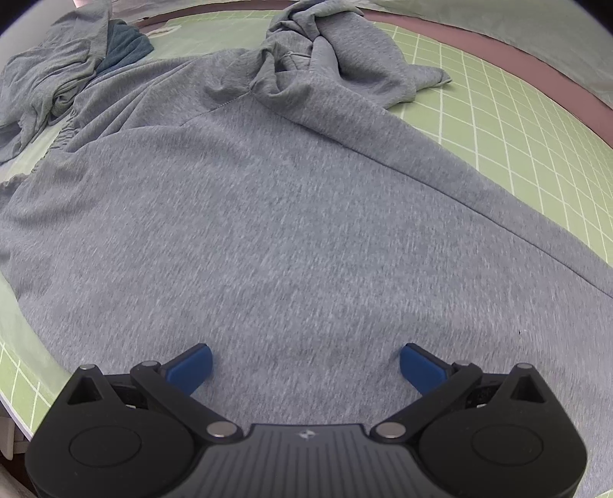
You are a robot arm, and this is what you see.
The distance between the lens and the surface at (350, 55) is 21 cm.
Of the surface at (256, 70) and the surface at (458, 88), the more remote from the camera is the surface at (458, 88).
The surface at (470, 233) is at a depth of 17 cm.
The actual distance between the surface at (207, 277) and the surface at (261, 299) is close to 4 cm.
The surface at (207, 277) is at a depth of 16 cm.
